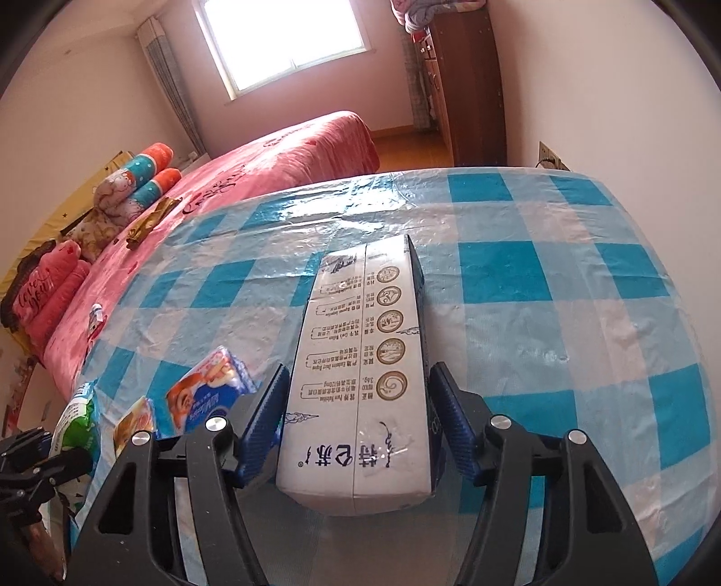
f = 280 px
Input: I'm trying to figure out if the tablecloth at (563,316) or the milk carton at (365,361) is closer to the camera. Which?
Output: The milk carton
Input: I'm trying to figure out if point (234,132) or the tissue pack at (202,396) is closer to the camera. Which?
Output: The tissue pack at (202,396)
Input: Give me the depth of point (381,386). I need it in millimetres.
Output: 93mm
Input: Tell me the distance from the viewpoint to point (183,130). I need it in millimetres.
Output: 2095mm
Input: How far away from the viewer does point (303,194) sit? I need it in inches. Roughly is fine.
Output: 12in
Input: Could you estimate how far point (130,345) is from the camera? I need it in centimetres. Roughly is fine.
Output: 21cm
